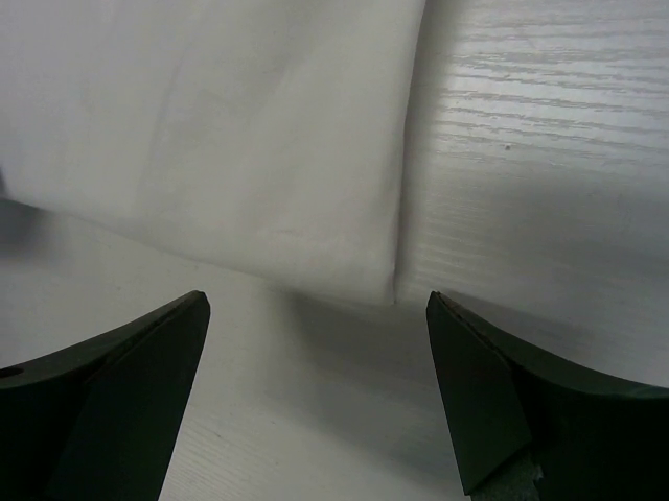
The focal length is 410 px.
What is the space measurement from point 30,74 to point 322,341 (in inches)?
9.12

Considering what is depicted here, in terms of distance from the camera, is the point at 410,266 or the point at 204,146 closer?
the point at 410,266

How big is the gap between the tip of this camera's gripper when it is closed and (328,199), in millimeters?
45

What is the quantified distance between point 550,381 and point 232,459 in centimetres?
20.3

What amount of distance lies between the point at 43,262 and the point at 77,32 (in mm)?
146

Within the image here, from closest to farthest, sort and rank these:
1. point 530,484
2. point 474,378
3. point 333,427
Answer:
1. point 530,484
2. point 474,378
3. point 333,427

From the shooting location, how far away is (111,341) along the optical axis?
0.09 metres

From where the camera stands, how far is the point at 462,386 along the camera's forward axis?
0.367ft

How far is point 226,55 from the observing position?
178mm

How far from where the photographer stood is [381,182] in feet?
0.52

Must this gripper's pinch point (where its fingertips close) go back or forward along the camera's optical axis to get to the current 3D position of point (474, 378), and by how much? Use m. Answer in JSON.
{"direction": "back", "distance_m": 0.046}

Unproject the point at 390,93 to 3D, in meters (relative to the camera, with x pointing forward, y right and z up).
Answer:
(0.151, 0.021, 0.061)

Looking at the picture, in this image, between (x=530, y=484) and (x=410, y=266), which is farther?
(x=410, y=266)

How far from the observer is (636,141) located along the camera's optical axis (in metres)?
0.12

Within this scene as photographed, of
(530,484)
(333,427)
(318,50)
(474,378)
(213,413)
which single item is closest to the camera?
(530,484)

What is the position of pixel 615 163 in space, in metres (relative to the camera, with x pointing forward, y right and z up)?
(0.126, 0.087, 0.029)

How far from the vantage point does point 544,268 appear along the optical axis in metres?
0.14

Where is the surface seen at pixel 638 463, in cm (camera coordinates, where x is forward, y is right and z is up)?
(5.3, 3.9, -2.7)

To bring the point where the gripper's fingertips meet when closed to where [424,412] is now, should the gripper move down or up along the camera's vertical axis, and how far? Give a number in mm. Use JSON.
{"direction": "down", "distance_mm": 49}

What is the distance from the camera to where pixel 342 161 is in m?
0.16

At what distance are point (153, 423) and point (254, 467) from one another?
134 millimetres

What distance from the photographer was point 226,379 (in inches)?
8.51

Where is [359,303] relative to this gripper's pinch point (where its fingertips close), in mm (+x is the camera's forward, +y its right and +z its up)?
(24, 17, -3)

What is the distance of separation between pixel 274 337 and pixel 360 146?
0.10 m

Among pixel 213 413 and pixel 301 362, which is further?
pixel 213 413

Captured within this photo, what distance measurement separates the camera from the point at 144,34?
195mm

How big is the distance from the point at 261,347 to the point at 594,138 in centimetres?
16.1
